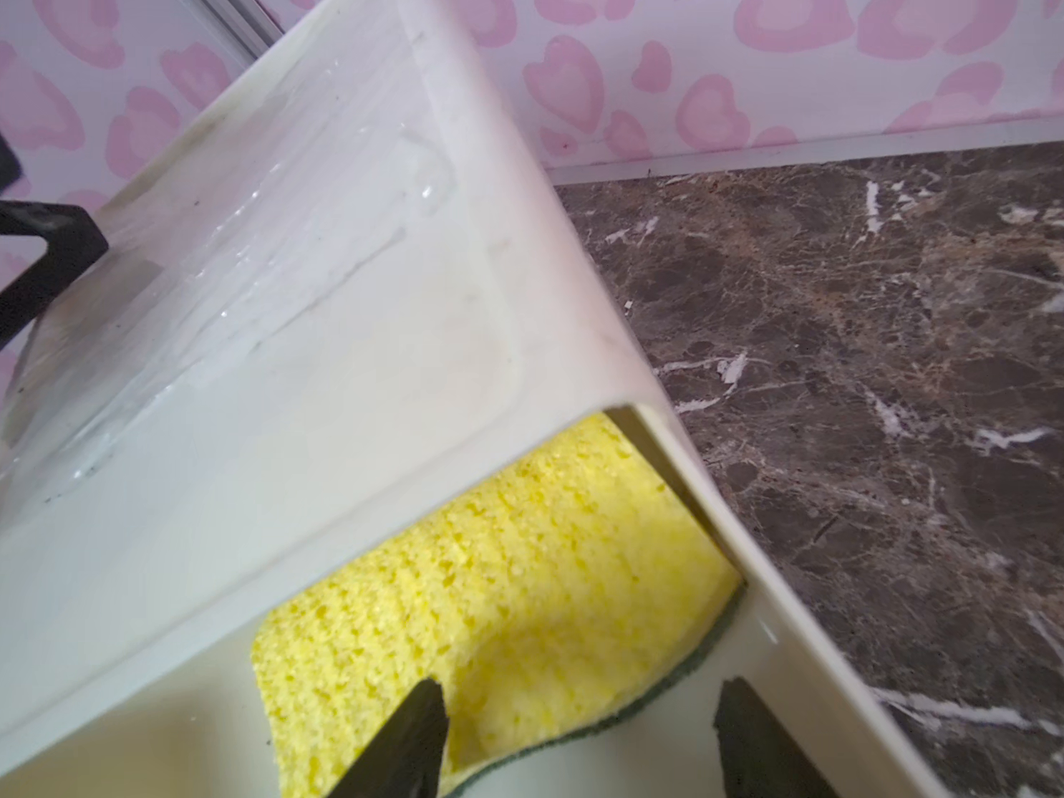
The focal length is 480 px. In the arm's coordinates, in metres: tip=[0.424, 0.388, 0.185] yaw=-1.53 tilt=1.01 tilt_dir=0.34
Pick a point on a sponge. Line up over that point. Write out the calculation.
Sponge: at (490, 587)
Where the gripper would land: (732, 703)
Error right in the picture ≈ -0.021 m
Error up in the picture ≈ 0.022 m
Picture right, in the arm's axes = (cos(yaw), sin(yaw)) = (cos(-1.53), sin(-1.53)) = (0.041, -0.999)
Picture up, in the arm's axes = (-sin(yaw), cos(yaw)) = (0.999, 0.041)
Move = error right · picture right + error up · picture up = -0.021 · (0.041, -0.999) + 0.022 · (0.999, 0.041) = (0.021, 0.022) m
New position = tip + move = (0.424, 0.388) + (0.021, 0.022) = (0.445, 0.410) m
Length of the move = √(0.021² + 0.022²) = 0.030 m
Already lined up (within 0.02 m)? 0.030 ≥ 0.02, so no
